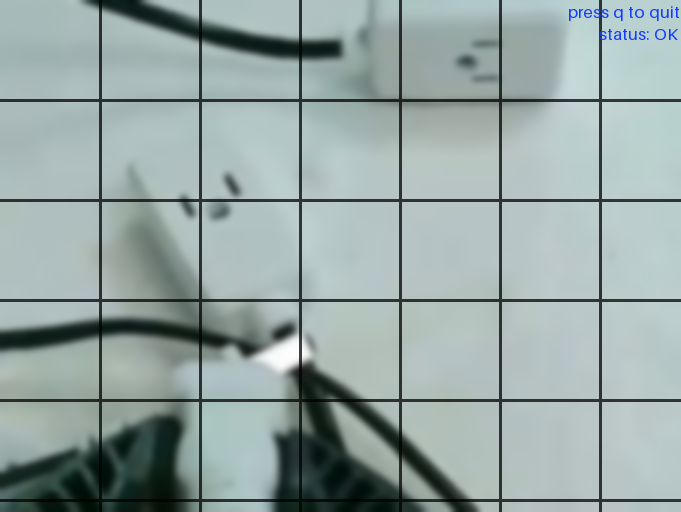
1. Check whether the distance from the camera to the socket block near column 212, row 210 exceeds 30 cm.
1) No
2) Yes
1
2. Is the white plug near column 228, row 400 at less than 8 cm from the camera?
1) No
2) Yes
1
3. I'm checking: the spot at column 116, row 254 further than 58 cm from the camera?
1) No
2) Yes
1
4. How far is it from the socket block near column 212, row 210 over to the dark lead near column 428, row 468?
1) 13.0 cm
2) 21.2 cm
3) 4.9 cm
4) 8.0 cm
4
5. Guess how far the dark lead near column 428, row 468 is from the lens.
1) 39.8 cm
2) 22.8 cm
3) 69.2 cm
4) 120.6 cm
2
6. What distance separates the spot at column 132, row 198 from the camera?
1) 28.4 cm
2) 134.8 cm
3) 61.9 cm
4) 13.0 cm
1
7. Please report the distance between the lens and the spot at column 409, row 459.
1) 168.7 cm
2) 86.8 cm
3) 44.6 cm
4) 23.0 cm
4
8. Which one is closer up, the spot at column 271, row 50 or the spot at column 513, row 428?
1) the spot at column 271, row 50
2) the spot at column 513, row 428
2
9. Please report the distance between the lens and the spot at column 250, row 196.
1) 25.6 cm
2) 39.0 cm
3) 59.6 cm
1
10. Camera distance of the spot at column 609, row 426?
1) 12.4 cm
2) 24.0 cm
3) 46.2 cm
2
